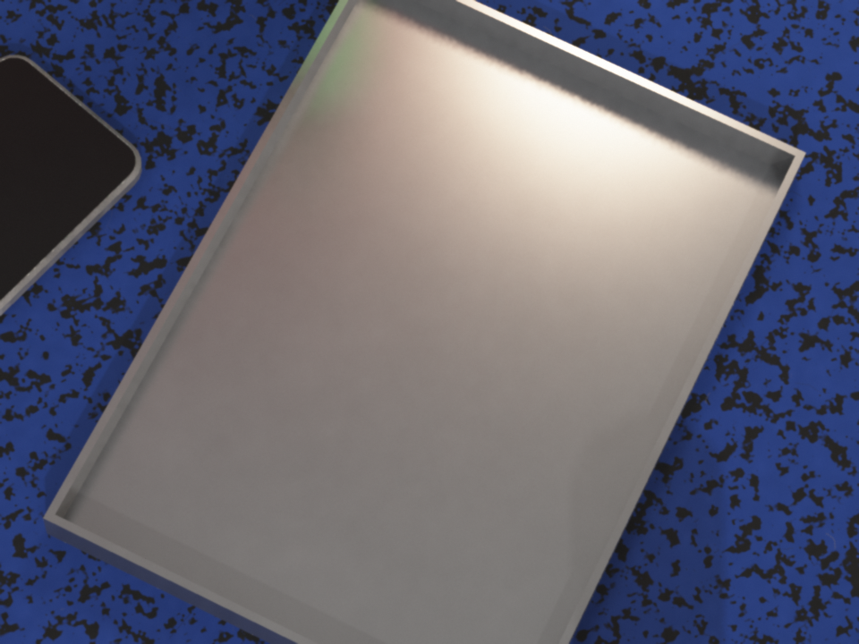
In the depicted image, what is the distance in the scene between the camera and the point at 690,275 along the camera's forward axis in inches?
41.33

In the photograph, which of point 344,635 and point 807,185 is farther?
point 807,185

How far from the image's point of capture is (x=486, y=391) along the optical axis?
1028 mm

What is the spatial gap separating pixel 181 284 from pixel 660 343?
0.181m

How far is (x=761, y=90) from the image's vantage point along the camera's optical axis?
108.4 centimetres

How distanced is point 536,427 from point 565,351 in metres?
0.032

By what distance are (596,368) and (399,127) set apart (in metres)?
0.123

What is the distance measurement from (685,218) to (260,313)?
0.548 feet

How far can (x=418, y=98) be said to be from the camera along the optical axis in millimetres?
1071

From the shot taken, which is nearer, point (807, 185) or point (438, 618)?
point (438, 618)

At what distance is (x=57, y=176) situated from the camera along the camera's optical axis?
1.045 metres

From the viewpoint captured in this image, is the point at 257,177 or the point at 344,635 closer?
the point at 344,635

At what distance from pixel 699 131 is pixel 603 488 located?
15.2 cm

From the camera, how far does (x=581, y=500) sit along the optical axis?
39.94 inches

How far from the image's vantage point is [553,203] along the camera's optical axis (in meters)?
1.058

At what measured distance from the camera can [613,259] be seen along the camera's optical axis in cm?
105.1

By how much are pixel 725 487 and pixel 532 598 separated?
85 millimetres

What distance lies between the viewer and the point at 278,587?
3.267 ft

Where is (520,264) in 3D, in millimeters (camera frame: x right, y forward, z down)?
(34, 1048, -22)

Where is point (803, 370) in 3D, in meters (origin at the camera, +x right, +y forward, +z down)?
(0.141, 1.041, 0.018)

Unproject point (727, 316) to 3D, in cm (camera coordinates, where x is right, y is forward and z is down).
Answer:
(11.1, 103.0, -0.2)
